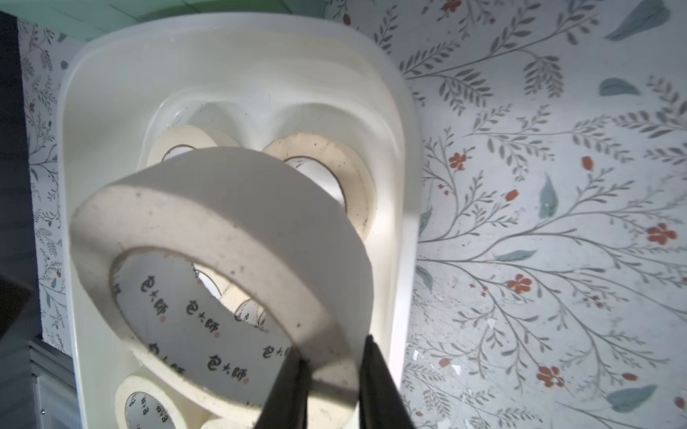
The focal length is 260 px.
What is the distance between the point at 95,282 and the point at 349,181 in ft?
0.507

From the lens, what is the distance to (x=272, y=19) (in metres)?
0.155

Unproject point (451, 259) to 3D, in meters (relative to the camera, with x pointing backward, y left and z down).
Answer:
(-0.225, -0.094, 0.036)

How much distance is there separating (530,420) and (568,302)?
0.104 meters

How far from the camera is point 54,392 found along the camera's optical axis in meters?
0.467

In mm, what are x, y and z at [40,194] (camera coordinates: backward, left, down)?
(-396, 485, -30)

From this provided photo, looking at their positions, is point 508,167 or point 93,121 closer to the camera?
point 508,167

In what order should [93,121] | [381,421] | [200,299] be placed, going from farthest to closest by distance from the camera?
1. [93,121]
2. [200,299]
3. [381,421]

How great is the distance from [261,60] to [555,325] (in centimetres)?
31.8

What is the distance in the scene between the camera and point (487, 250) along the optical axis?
0.216 metres

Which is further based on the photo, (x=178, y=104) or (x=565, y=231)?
(x=178, y=104)

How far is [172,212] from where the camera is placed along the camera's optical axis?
6.8cm

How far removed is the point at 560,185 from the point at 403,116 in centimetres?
14.6

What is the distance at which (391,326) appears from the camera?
6.10 inches

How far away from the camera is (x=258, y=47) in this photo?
19.8 centimetres

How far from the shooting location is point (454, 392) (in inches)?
9.46

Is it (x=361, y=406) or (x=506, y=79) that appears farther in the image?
(x=506, y=79)

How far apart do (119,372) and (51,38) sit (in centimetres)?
42.8

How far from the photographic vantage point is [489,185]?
0.209 m

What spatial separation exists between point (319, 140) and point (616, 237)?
0.229m

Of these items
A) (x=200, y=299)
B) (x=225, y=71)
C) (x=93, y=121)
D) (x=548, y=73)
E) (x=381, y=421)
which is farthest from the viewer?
(x=93, y=121)

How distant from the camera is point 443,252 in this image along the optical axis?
22.7 cm

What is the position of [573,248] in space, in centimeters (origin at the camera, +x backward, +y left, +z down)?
(-19.8, -17.4, 2.4)
